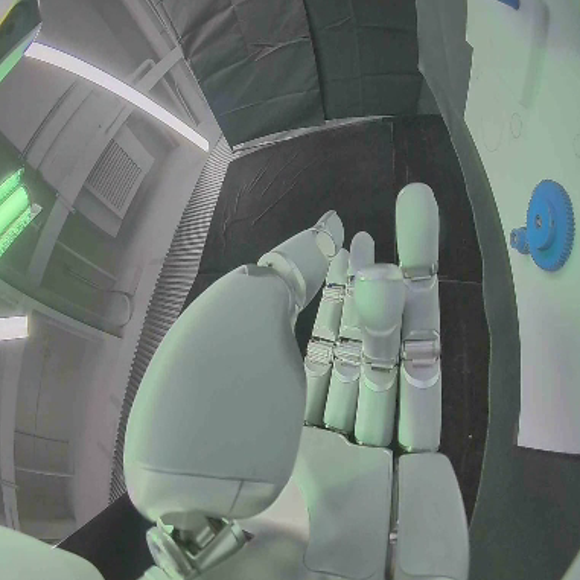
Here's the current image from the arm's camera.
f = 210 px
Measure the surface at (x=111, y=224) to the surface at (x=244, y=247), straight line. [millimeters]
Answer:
1491mm
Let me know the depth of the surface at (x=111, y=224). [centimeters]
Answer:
148.7cm
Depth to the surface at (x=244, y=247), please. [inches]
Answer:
44.9in
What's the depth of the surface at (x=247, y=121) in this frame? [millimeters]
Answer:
1162mm
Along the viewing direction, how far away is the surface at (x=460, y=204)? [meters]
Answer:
0.694m
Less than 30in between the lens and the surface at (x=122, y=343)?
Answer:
no
